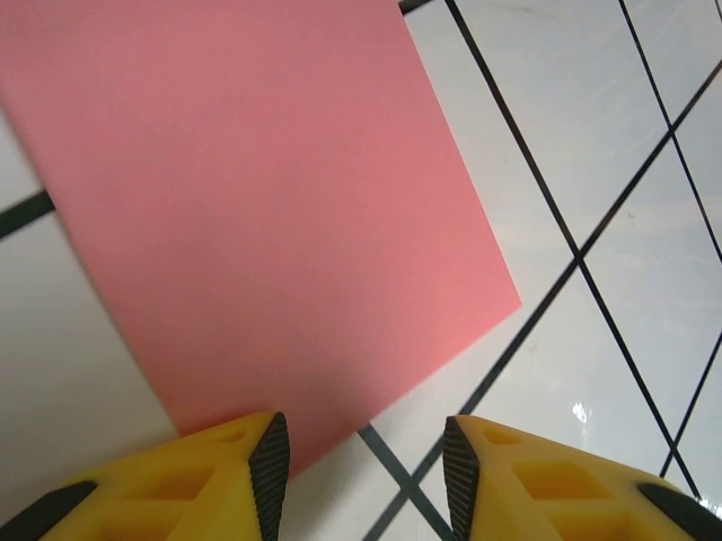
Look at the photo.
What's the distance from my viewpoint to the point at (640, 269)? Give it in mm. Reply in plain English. Roughly 182 mm from the viewpoint.
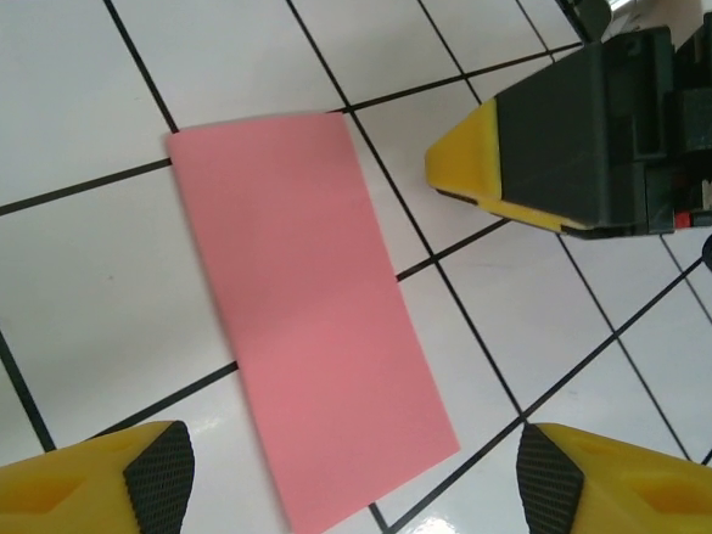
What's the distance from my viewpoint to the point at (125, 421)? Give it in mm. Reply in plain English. Roughly 188 mm from the viewpoint.
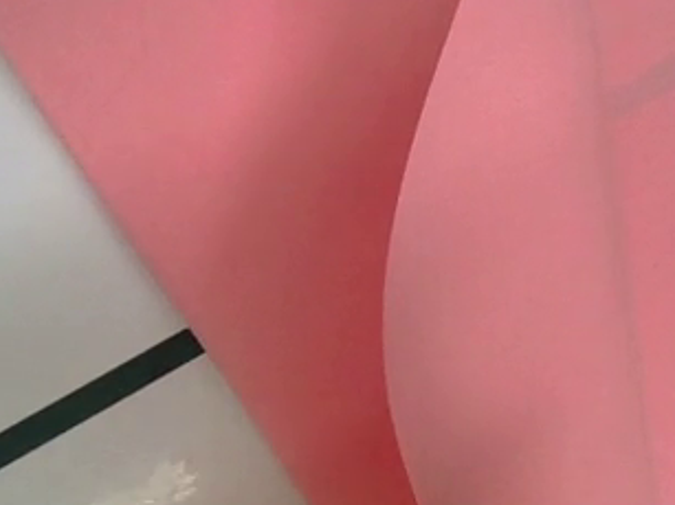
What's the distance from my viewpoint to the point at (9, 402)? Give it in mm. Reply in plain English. Roughly 115 mm from the viewpoint.
